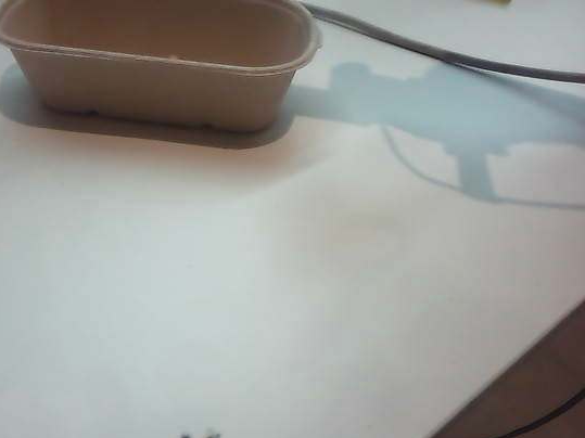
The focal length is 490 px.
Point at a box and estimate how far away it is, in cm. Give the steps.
Position in the image: (155, 62)
Opposite edges: (18, 66), (305, 66)
Size in the image = 305 - 18 = 287 px
Actual size: about 15.8 cm
Depth = focal length * actual size / size in the image = 490 * 15.8 / 287 = 27.0 cm
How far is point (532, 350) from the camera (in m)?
0.216
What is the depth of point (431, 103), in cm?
34.5
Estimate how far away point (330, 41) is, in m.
0.397
